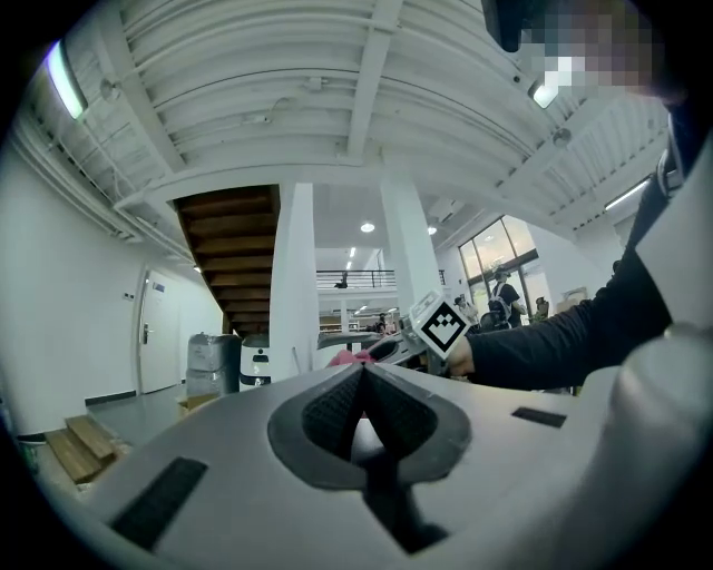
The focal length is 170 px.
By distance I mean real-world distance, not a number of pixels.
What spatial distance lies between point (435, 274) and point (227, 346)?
2.31 m

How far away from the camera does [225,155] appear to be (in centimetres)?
102.5

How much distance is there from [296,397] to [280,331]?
1081 millimetres

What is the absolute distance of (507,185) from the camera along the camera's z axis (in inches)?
61.18

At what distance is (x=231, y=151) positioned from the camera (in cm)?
104.1

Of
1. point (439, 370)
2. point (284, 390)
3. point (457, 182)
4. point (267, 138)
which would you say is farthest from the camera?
point (457, 182)

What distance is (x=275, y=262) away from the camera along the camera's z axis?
1.10 metres

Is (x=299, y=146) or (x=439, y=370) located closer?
(x=439, y=370)

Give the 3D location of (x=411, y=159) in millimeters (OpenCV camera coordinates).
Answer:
(489, -1176, 1395)

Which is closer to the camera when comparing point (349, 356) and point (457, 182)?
point (349, 356)

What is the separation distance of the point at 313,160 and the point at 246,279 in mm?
1781

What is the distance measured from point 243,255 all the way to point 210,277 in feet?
2.24

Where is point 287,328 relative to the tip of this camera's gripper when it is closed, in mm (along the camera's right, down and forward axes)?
(-509, 278, 970)

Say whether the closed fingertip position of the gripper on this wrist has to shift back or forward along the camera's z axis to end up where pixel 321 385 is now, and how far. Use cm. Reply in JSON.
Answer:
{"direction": "back", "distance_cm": 3.3}

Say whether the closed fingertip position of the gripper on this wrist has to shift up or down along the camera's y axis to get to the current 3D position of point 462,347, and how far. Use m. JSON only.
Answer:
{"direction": "down", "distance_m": 0.049}

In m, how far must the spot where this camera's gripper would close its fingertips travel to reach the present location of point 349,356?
0.15

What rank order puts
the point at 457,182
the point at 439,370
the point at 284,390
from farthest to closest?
the point at 457,182 → the point at 439,370 → the point at 284,390

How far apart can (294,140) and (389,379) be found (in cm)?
174.5

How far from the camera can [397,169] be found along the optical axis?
1279 millimetres

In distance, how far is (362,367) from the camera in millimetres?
103

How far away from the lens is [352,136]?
103.8 cm

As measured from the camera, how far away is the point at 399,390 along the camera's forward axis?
7.6 centimetres

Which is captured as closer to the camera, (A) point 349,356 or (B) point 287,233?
(A) point 349,356

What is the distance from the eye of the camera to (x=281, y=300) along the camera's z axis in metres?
1.05

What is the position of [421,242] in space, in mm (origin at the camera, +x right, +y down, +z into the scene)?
(407, -260, 1083)

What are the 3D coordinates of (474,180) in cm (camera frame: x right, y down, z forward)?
(129.1, -114.5, 155.1)

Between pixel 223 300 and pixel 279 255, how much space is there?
2.02 m
